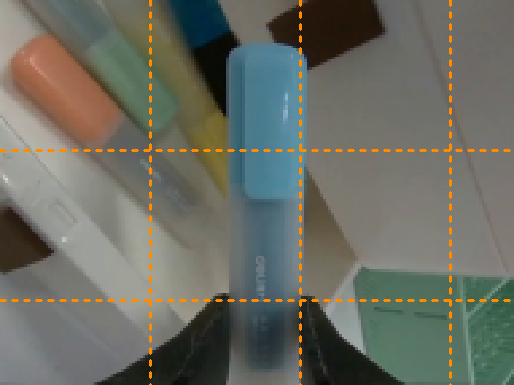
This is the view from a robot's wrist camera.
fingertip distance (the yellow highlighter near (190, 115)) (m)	0.125
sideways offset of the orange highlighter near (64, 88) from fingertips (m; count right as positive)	-0.085
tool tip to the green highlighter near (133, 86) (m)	0.125
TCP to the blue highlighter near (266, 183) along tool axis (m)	0.014
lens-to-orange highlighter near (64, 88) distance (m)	0.186
